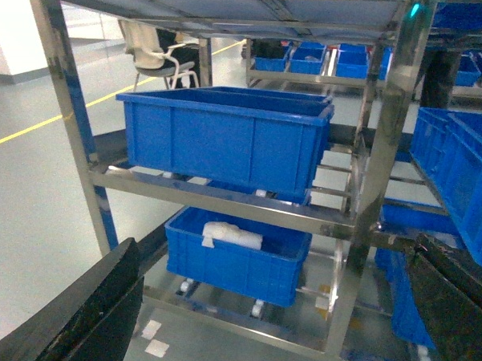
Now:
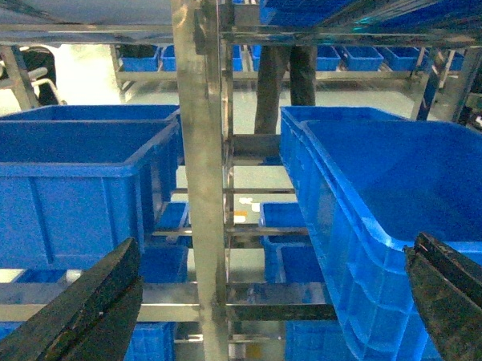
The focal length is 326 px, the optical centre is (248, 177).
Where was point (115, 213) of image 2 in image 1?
[303, 152]
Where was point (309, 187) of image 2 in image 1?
[450, 166]
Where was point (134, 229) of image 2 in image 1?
[311, 168]
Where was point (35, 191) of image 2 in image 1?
[254, 128]
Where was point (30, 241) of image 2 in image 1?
[241, 163]
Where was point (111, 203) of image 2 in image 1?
[303, 144]
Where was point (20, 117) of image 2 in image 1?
[208, 89]
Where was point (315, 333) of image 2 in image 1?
hidden
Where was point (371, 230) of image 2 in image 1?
out of view
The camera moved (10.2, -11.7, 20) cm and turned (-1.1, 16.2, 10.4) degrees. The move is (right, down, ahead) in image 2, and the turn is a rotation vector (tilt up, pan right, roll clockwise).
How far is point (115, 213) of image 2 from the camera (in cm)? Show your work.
In image 1: (303, 152)
Lens distortion: small
With the camera's turn undone = (303, 152) rotated by (1.1, -16.2, -10.4) degrees = (205, 145)
Parallax in x = 205 - 115 = 90 px
Pixels from centre = 205 - 248 = -43 px
Depth = (focal length * move right - pixels from centre * move ahead) / parallax = (326 * 10.2 - (-43) * 20) / 90 = (3325.2 - (-860)) / 90 = 4185.2 / 90 = 46.5 cm
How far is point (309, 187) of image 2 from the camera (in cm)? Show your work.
In image 1: (450, 166)
Lens distortion: small
With the camera's turn undone = (450, 166) rotated by (1.1, -16.2, -10.4) degrees = (335, 137)
Parallax in y = 137 - 187 = -50 px
Pixels from centre = 137 - 177 = -40 px
Depth = (focal length * move down - pixels from centre * move ahead) / parallax = (326 * (-11.7) - (-40) * 20) / (-50) = (-3814.2 - (-800)) / (-50) = -3014.2 / (-50) = 60.3 cm
